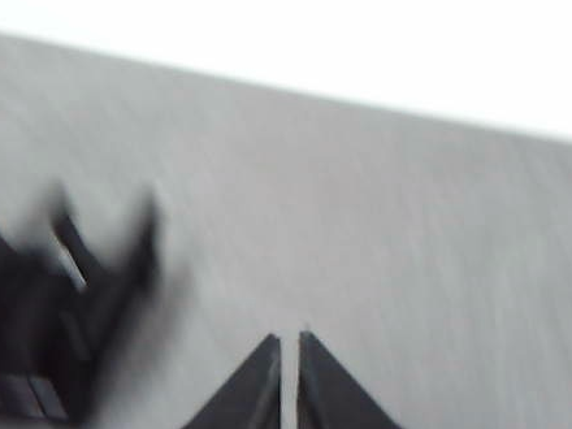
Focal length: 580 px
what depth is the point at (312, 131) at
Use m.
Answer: 0.603 m
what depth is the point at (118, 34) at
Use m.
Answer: 0.700 m
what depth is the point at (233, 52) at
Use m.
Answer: 0.689 m
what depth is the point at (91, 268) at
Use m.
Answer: 0.358 m
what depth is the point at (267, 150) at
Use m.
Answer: 0.553 m
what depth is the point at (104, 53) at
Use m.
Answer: 0.689 m
